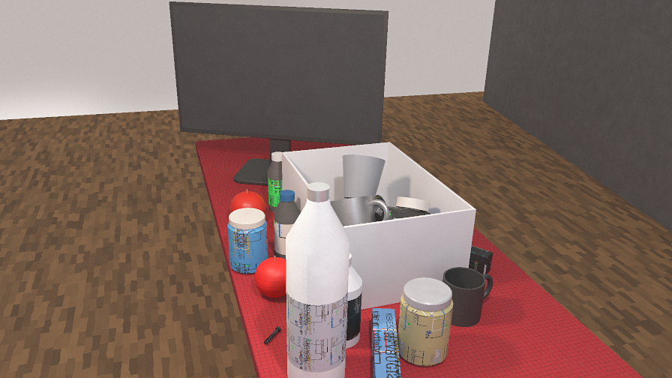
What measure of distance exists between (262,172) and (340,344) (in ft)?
2.746

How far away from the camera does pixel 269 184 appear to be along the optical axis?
4.565ft

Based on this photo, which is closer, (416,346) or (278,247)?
(416,346)

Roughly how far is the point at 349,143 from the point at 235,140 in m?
0.484

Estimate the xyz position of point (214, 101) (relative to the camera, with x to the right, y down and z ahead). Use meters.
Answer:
(-0.325, -0.233, 1.573)

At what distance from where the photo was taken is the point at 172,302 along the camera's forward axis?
2.643m

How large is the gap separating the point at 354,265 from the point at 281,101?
0.661m

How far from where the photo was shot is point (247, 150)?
1804 millimetres

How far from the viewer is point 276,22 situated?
146.3 cm

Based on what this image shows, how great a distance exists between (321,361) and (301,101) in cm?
84.1

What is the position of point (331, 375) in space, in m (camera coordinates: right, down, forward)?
(-0.007, 0.270, 0.856)

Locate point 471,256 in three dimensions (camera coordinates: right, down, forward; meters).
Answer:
(0.270, 0.135, 1.176)

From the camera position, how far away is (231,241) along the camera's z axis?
1.136m

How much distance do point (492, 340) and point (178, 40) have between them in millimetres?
1067

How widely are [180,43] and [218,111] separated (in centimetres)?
19.8

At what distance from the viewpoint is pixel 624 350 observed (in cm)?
240.7

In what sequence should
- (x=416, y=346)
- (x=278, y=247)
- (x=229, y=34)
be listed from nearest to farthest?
(x=416, y=346), (x=278, y=247), (x=229, y=34)

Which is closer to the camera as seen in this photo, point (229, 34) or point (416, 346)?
point (416, 346)

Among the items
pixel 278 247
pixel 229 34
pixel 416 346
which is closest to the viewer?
pixel 416 346

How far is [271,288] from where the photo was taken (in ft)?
3.444

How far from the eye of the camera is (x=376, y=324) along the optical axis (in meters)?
0.948

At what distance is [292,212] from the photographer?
3.837 ft

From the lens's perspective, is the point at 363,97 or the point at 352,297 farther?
the point at 363,97
